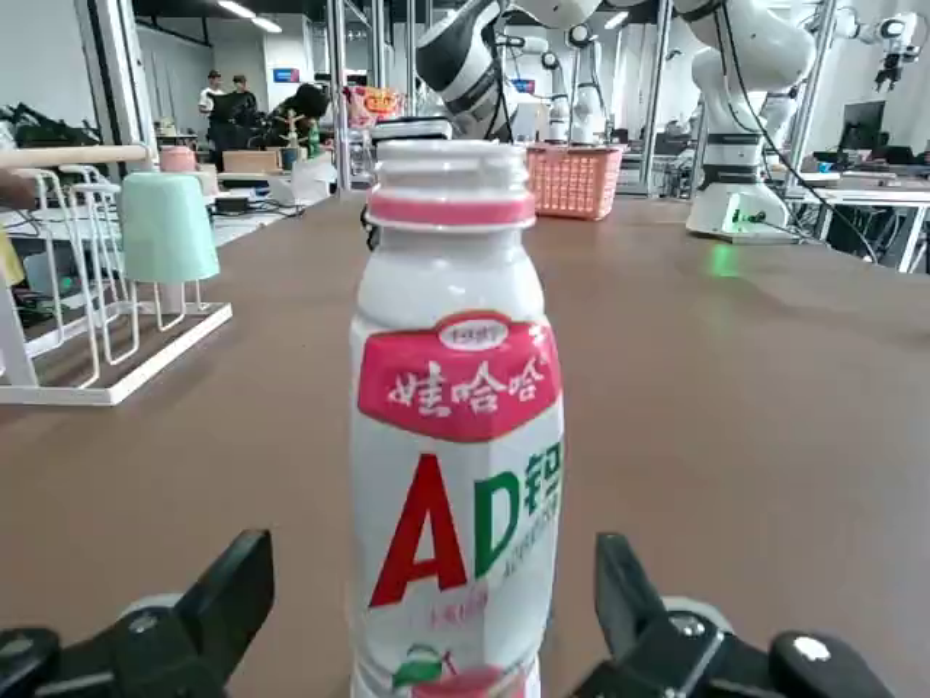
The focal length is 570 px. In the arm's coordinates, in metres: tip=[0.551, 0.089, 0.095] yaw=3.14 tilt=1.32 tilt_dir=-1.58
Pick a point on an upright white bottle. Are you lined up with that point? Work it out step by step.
Upright white bottle: at (458, 438)
Where the gripper would land if lowered vertically: (437, 540)
Offset right in the picture ~ 0.006 m
Offset up in the picture ~ -0.012 m (measured in the arm's xy plane; from this camera angle, the point appears above the landing spot)
Picture right, in the arm's axes = (cos(yaw), sin(yaw)) = (cos(3.14), sin(3.14)) = (-1.000, 0.002)
Picture up, in the arm's axes = (-sin(yaw), cos(yaw)) = (-0.002, -1.000)
Move = offset right * picture right + offset up * picture up = 0.006 * (-1.000, 0.002) + (-0.012) * (-0.002, -1.000) = (-0.006, 0.012) m
Goal = tip + move = (0.551, 0.089) + (-0.006, 0.012) = (0.545, 0.101) m
Length of the move = sqrt((-0.006)**2 + 0.012**2) = 0.013 m
Lined up (within 0.02 m)? 0.013 < 0.02, so yes
